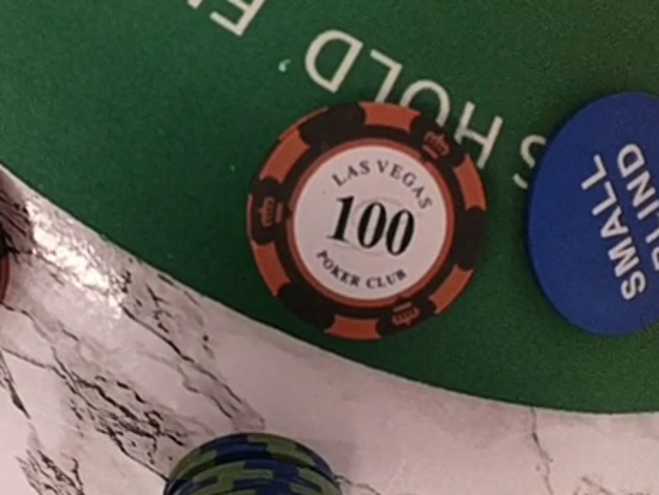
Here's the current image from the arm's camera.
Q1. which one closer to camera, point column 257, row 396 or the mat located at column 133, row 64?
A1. The mat located at column 133, row 64

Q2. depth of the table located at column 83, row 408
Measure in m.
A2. 0.112 meters

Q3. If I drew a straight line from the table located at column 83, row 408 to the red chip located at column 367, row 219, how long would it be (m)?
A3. 0.070 meters

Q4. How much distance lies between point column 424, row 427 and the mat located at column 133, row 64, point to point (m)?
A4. 0.093 meters

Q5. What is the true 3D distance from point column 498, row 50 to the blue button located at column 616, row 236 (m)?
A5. 0.043 meters

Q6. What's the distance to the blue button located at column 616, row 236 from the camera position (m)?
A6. 0.110 meters

